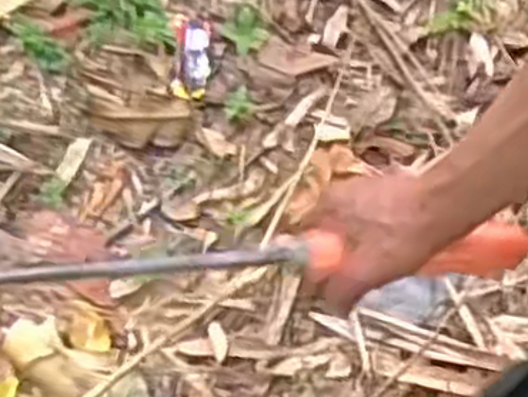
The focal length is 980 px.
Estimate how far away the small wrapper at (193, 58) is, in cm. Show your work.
Endpoints: (194, 18), (189, 100)
Physical span ≈ 9.6 cm
Span in pixels = √((194 - 189)² + (100 - 18)²) = 82 px
Depth = focal length × physical span / span in pixels = 980 × 9.6 / 82 = 114.7 cm
